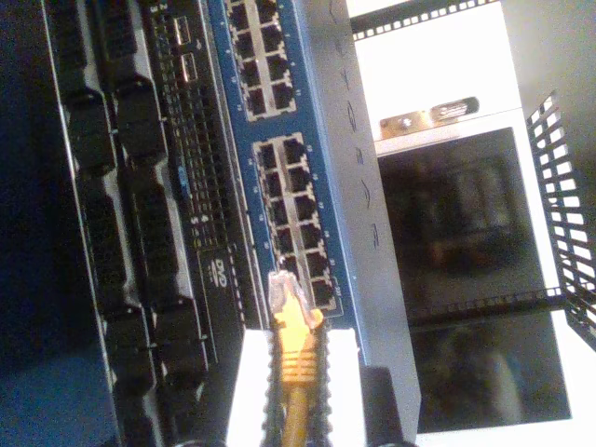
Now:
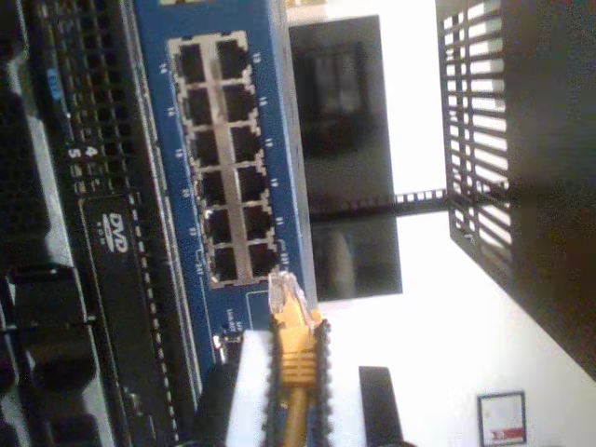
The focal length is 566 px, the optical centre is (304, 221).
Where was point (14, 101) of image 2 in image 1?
[159, 189]
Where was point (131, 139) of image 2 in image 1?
[229, 208]
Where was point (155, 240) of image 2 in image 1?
[244, 277]
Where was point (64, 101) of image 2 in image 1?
[188, 187]
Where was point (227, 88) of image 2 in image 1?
[292, 170]
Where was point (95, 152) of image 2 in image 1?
[207, 219]
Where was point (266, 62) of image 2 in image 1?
[317, 151]
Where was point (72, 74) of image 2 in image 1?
[193, 169]
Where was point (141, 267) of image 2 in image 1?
[235, 297]
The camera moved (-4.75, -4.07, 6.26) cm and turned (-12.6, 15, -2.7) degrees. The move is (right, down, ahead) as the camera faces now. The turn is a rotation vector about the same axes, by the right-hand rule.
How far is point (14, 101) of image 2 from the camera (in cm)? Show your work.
Same point in image 1: (159, 189)
Lens distortion: small
With the camera's turn undone = (159, 189) rotated by (12.6, -15, 2.7) degrees = (-20, 37)
Disparity in y = 37 − 101 = -64 px
Pixels from centre = 37 − 221 = -184 px
Depth = (focal length × move down − pixels from centre × move ahead) ÷ disparity = (566 × (-4.07) − (-184) × 6.26) ÷ (-64) = (-2303.62 − (-1151.84)) ÷ (-64) = -1151.78 ÷ (-64) = 18.0 cm
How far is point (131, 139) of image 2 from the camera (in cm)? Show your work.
Same point in image 1: (229, 208)
Lens distortion: small
With the camera's turn undone = (229, 208) rotated by (12.6, -15, 2.7) degrees = (67, 66)
Disparity in y = 66 − 139 = -73 px
Pixels from centre = 66 − 221 = -155 px
Depth = (focal length × move down − pixels from centre × move ahead) ÷ disparity = (566 × (-4.07) − (-155) × 6.26) ÷ (-73) = (-2303.62 − (-970.3)) ÷ (-73) = -1333.32 ÷ (-73) = 18.3 cm
